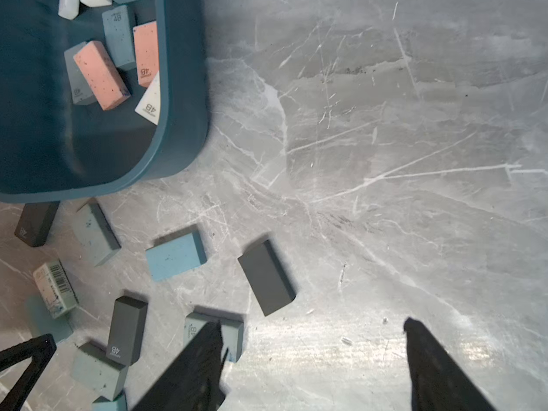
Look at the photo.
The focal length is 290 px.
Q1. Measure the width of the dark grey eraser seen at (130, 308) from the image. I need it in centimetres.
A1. 2.7 cm

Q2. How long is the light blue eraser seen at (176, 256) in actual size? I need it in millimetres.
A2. 47 mm

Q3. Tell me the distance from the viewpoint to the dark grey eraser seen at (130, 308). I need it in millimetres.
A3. 233 mm

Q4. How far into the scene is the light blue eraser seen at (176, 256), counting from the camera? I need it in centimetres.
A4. 22.6 cm

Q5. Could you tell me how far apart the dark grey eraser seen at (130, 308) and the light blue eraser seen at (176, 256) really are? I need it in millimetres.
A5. 58 mm

